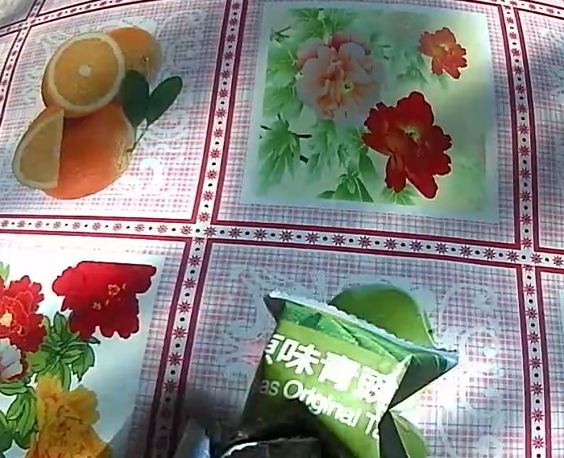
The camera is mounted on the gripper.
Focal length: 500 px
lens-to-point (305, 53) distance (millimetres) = 202
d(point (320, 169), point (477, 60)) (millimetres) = 84
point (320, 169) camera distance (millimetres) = 188
